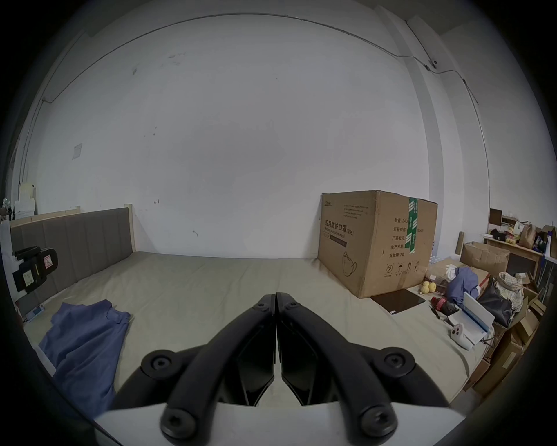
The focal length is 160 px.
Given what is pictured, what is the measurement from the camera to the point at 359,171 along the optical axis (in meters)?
1.214

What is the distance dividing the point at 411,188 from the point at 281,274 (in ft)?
5.099

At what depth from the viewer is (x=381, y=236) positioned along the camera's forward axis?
2.062ft

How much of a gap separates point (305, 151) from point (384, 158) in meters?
0.774

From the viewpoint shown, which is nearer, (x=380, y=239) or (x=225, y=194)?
(x=380, y=239)

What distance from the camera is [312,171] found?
1163 mm

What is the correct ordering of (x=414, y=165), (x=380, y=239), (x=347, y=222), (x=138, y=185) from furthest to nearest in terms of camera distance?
(x=414, y=165) → (x=138, y=185) → (x=347, y=222) → (x=380, y=239)

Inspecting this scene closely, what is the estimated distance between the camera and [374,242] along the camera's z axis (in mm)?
629

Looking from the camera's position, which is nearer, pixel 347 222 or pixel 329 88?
pixel 347 222

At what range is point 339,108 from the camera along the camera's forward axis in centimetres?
111.3

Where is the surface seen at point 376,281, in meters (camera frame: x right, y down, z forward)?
(0.462, 0.272, 0.660)

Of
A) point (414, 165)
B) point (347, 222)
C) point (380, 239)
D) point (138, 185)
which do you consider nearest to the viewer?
point (380, 239)

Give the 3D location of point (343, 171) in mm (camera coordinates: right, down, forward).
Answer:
(507, -407, 1196)

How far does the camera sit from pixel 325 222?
1130 millimetres

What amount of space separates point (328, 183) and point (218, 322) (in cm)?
112.9

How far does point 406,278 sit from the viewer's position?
0.688 m

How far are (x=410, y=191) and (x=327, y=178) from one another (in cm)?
100.0

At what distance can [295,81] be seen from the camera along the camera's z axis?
1.033 m

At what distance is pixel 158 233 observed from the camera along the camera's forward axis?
1.057 metres

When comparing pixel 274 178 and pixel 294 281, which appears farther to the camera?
pixel 274 178

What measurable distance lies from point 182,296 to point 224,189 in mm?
744

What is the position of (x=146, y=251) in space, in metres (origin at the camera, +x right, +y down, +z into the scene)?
(-1.082, 0.225, 1.053)

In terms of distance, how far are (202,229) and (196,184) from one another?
326 mm
